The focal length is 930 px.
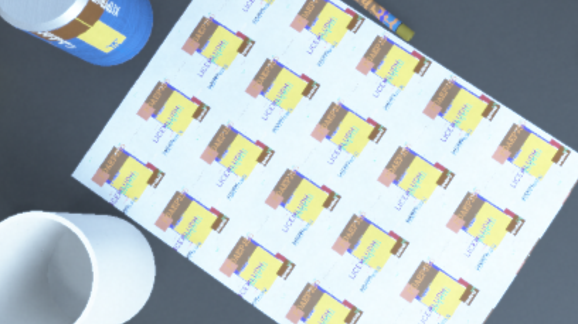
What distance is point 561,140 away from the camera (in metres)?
0.622

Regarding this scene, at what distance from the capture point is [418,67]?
2.105 ft

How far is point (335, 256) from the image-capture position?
641 millimetres

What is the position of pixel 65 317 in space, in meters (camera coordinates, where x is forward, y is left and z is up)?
(0.659, 0.153, -0.107)

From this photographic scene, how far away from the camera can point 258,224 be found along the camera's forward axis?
652 mm

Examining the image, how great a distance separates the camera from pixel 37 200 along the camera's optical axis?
0.680 metres

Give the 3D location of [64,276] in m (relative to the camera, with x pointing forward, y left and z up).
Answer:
(0.668, 0.156, -0.080)

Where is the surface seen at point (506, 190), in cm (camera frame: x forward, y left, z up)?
(62.5, -14.8, -1.9)

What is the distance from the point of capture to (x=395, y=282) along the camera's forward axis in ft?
2.077

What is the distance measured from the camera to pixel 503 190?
62.6 cm

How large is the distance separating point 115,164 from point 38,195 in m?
0.060

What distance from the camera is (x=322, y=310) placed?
0.640 m

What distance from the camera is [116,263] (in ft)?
1.934
